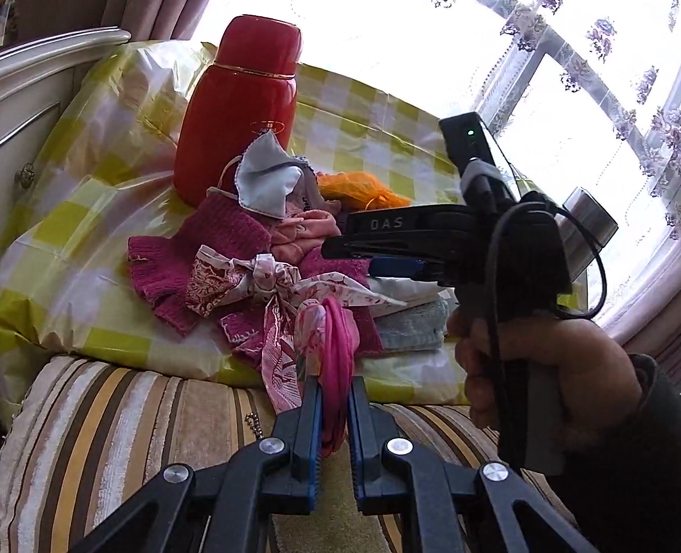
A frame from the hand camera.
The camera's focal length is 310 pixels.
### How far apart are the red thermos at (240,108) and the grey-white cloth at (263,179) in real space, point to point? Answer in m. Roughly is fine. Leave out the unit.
0.08

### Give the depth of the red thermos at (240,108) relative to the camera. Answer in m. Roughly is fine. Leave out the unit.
0.27

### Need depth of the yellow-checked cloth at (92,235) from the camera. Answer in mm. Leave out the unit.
224

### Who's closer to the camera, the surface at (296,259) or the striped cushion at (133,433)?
striped cushion at (133,433)

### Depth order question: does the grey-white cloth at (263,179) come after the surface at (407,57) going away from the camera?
No

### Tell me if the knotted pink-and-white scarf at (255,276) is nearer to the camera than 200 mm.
No

